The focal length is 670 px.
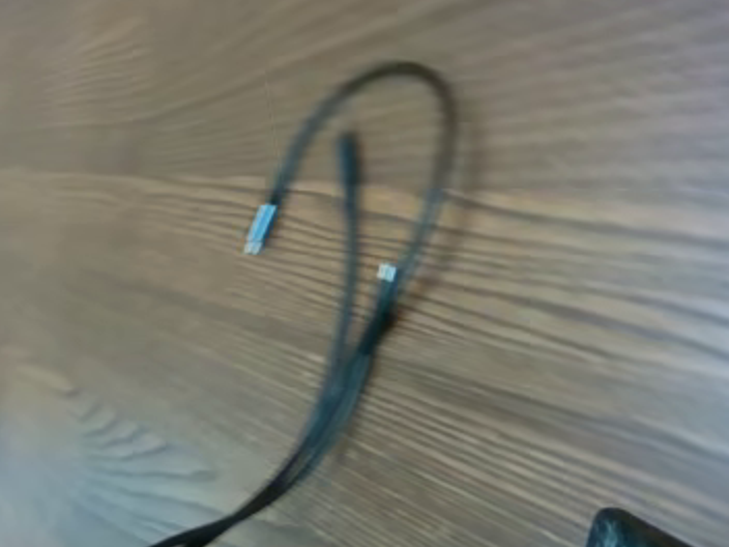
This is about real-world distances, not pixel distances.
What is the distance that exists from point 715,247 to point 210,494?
0.895 feet

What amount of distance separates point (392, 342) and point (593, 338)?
0.09m

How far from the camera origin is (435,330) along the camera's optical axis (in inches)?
11.14

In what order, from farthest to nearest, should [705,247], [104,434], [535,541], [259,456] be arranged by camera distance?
[104,434] > [259,456] > [535,541] > [705,247]

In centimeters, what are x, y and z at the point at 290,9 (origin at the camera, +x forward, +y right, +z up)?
(37.1, -4.2, 14.5)

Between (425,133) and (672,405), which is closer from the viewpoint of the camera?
(672,405)

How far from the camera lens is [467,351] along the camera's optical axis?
0.27 m

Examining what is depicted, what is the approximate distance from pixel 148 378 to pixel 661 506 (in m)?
0.31

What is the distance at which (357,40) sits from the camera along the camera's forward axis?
335 millimetres

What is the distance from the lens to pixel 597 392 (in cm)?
23.9

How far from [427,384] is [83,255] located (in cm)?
33.6

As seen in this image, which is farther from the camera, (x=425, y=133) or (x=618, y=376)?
(x=425, y=133)

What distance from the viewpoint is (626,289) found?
237 mm

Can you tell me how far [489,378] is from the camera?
0.26 m

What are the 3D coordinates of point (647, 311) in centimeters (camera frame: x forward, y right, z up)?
(23.2, 8.9, -1.3)

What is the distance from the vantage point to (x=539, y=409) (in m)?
0.25

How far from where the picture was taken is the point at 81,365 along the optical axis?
1.588 feet

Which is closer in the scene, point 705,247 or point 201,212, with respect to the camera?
point 705,247

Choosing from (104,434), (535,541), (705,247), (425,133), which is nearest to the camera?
(705,247)

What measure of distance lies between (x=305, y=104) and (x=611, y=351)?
0.20m

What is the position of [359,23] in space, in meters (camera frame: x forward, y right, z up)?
(0.335, -0.004, 0.122)

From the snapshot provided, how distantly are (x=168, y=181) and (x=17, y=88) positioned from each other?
0.34 m

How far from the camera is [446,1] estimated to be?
0.990ft
